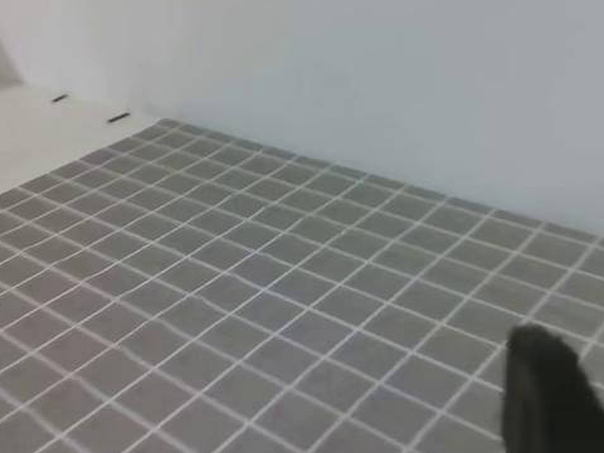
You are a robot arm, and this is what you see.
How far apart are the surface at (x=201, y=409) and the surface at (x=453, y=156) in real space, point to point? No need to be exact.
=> That's roughly 13 inches.
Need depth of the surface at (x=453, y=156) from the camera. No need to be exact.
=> The camera is 28 inches from the surface at (x=453, y=156).
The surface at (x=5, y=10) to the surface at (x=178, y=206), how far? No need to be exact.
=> That's roughly 22 inches.
